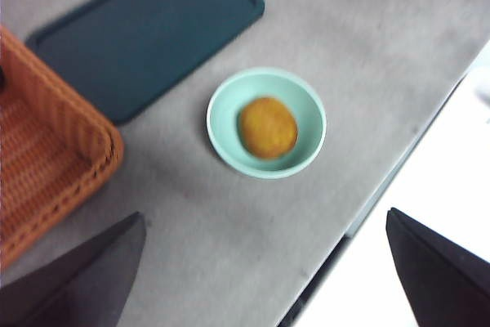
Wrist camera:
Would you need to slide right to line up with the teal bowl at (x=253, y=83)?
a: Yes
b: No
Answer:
b
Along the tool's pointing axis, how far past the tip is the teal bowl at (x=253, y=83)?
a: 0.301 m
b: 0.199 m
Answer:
a
